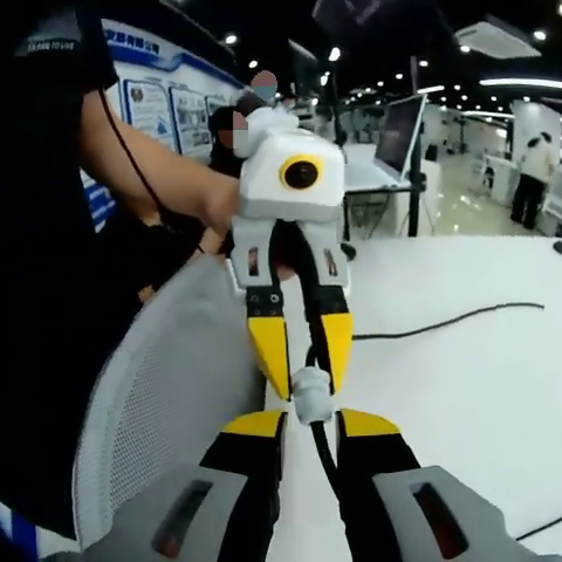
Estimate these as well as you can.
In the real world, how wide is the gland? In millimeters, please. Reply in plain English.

Best guess: 20 mm.

